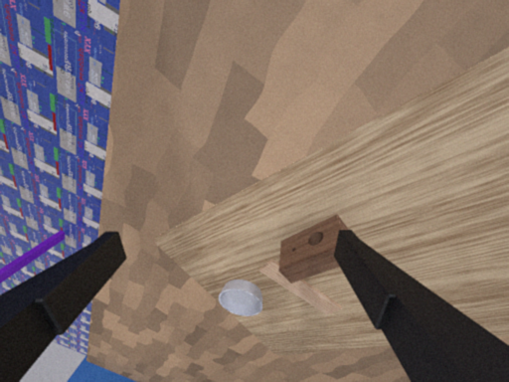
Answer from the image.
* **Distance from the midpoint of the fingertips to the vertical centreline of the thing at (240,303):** 8 in
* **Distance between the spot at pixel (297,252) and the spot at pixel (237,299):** 7 in
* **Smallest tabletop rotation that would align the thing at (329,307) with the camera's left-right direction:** 37 degrees
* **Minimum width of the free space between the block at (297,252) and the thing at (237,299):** 3 in
